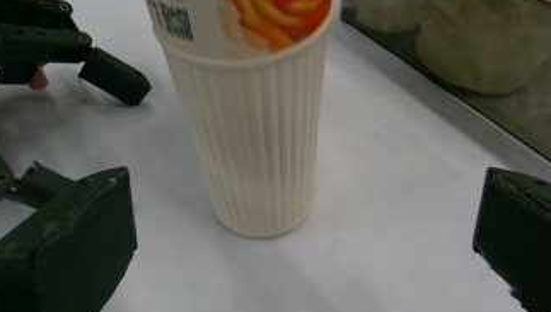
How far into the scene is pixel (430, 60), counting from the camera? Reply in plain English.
About 24.3 centimeters.
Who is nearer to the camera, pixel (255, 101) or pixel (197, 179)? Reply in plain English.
The nearer one is pixel (255, 101).
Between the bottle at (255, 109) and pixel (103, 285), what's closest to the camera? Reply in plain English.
Pixel (103, 285) is in front.
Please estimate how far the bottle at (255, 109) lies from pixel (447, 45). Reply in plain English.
Best guess: 15.9 centimeters.
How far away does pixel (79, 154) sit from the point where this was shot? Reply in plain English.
22.7 centimeters or so.
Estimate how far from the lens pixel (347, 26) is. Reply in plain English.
Approximately 29.2 centimeters.
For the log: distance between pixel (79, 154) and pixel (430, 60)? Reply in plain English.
~23.1 centimeters
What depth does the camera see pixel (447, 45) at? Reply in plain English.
22.5 centimeters or so.
